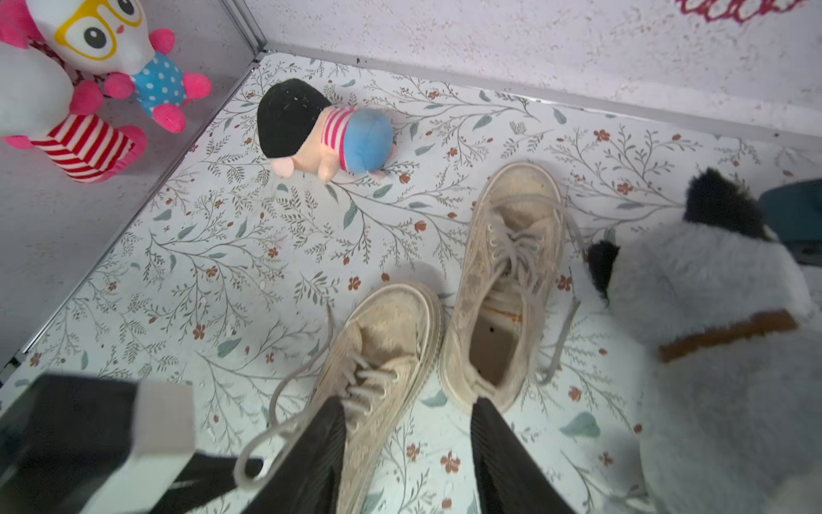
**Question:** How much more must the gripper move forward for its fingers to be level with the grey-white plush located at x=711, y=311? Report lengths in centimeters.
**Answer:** Roughly 10.3 centimeters.

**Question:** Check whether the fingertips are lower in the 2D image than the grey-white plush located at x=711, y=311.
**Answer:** Yes.

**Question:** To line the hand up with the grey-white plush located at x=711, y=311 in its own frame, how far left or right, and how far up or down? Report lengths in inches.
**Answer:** Right by 8.4 inches and down by 1.5 inches.

